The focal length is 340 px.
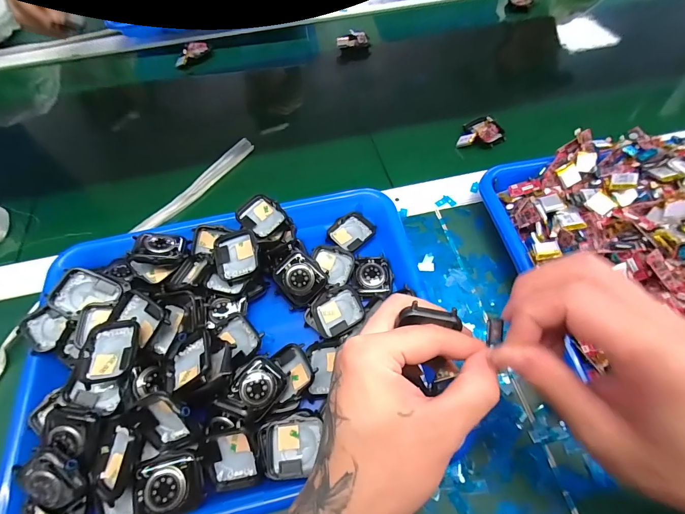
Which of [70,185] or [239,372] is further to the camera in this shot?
[70,185]

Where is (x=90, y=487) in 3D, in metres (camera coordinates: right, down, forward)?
(-0.167, 0.153, 0.226)

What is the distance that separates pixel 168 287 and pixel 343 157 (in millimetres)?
1383

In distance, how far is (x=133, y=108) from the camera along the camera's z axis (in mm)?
1782

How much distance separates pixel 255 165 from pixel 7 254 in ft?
3.89

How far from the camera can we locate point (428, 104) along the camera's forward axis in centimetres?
137.9

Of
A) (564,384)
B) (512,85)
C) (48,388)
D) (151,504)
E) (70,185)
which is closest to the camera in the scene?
(564,384)

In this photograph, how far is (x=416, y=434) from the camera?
0.16 meters

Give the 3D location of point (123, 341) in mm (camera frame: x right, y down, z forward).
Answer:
(-161, 62, 252)

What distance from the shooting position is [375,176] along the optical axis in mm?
1613

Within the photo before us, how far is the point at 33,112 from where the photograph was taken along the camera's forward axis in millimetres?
648

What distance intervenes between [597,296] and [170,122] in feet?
7.06

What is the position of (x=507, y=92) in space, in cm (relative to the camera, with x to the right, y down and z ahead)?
(55.3, -55.1, 114.5)

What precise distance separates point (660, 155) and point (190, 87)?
1996mm

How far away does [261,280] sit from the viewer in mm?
325

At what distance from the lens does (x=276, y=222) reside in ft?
1.08

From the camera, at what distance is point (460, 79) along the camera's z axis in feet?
4.08

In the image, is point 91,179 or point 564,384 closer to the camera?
point 564,384

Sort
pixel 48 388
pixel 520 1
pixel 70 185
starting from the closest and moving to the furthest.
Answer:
pixel 48 388 < pixel 520 1 < pixel 70 185

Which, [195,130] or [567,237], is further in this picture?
[195,130]

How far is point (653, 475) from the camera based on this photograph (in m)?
0.15

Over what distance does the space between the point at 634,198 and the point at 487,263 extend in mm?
137

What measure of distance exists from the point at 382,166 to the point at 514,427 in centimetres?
144.5
